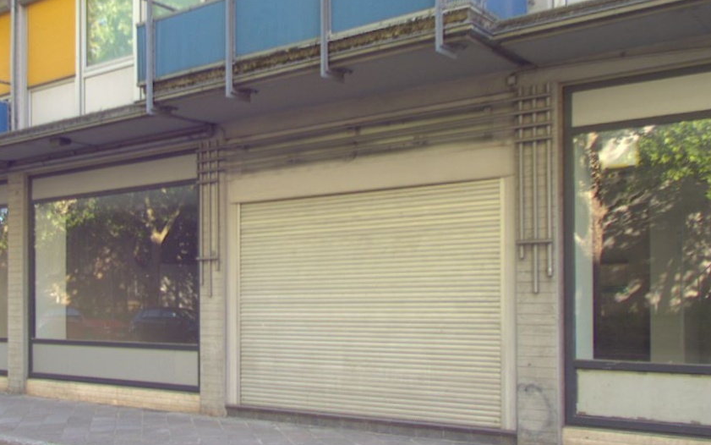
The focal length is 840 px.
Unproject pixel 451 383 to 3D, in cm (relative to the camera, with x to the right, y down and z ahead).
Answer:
(94, 160, 887)

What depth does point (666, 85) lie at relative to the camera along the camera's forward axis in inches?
317

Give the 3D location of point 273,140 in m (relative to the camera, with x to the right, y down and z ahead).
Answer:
(-0.97, -0.94, 9.98)

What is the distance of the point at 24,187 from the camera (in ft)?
40.9

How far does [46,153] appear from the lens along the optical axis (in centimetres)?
1182

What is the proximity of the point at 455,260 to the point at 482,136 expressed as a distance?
1.22 m

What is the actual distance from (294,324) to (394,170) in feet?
6.80

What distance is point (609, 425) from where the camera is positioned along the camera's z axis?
26.6 feet

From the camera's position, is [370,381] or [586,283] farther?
[370,381]

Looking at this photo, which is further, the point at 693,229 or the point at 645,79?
the point at 693,229

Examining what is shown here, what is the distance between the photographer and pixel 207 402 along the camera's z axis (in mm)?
10271

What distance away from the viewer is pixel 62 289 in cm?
1287

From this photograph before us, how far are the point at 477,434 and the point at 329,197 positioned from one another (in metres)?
2.97

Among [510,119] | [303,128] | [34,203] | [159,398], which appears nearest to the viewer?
[510,119]

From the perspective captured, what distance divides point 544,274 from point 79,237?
12748mm

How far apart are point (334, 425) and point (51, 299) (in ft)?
18.7

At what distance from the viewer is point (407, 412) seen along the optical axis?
9092 millimetres

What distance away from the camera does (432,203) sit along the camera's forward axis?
9.09 m

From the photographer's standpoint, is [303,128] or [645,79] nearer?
[645,79]

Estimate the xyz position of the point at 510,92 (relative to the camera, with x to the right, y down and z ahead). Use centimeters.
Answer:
(145, -121, 878)

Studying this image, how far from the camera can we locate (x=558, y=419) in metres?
8.21

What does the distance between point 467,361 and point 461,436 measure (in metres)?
0.72

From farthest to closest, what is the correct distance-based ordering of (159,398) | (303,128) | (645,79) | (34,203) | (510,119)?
(34,203) > (159,398) > (303,128) > (510,119) > (645,79)
